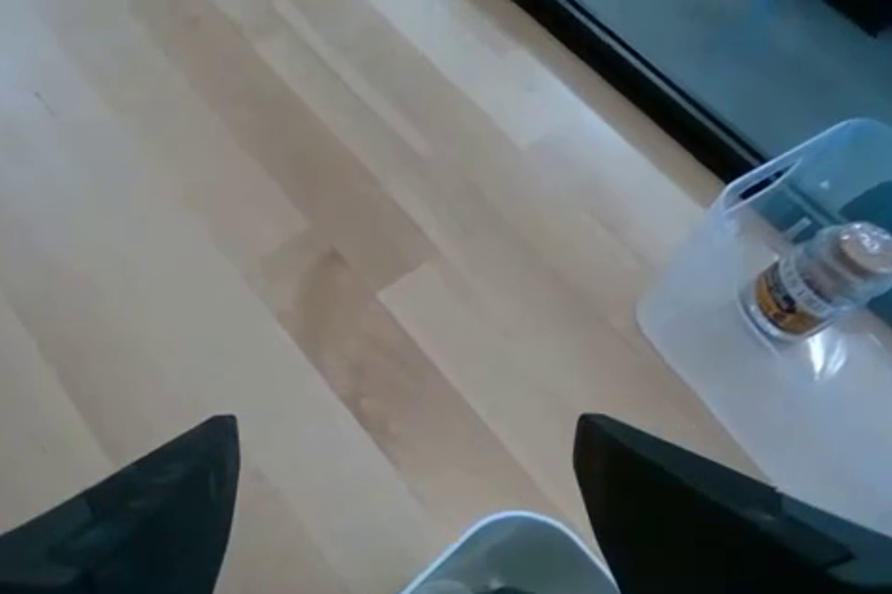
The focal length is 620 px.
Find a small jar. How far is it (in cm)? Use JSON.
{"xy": [839, 268], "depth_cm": 28.6}
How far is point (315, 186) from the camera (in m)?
0.328
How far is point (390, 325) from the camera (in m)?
0.296
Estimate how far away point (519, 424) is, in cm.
28.3
